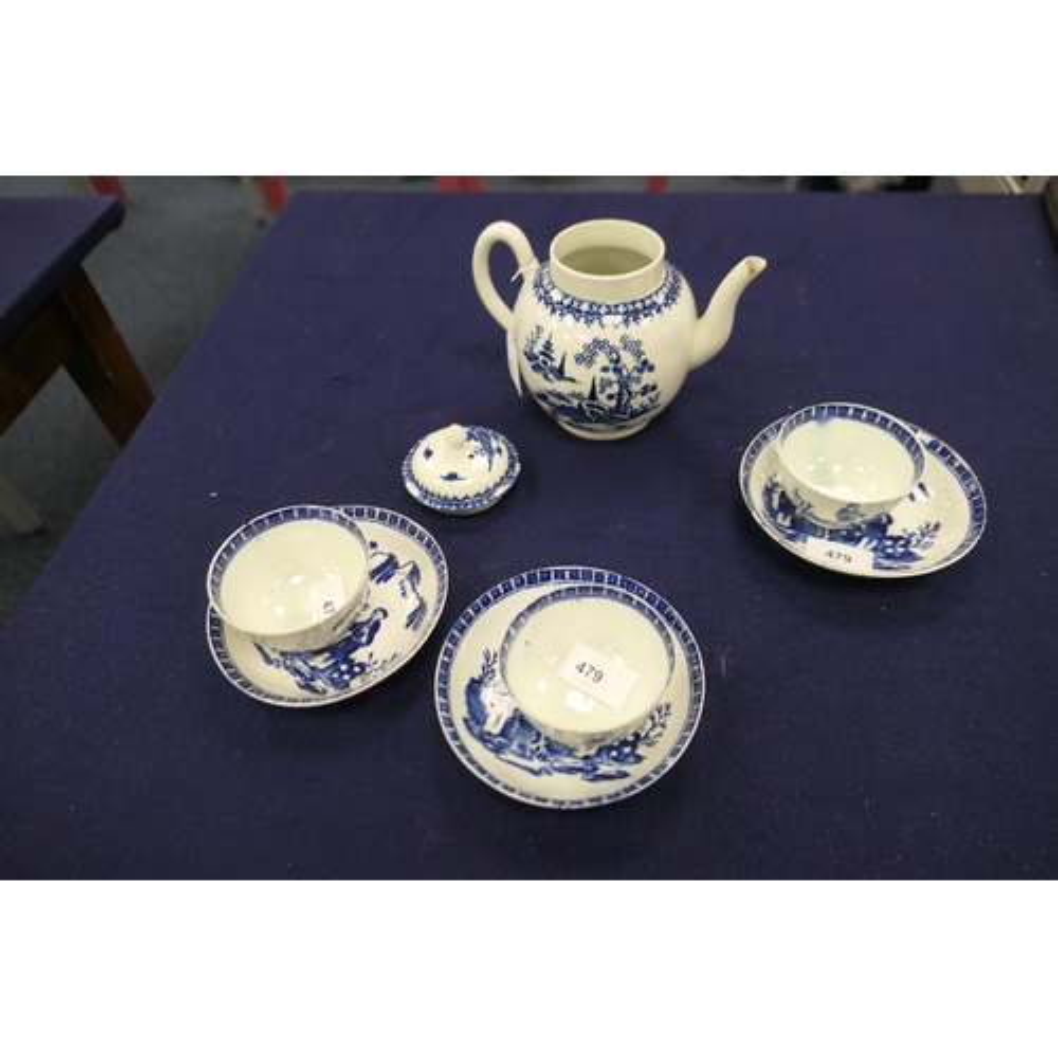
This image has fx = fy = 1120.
Operator: Tell me how wide the teapot lid @ (462, 468) is.
Robot: ~67 mm.
Operator: Straight-line distance, the teapot lid @ (462, 468) to the blue and white teapot @ (606, 322)?
Robot: ~119 mm.
Operator: Please report the distance between the lens and the teapot lid @ (462, 468).
Robot: ~643 mm.
Operator: Tell me the distance between the camera and the blue and white saucer @ (525, 743).
Robot: ~531 mm.
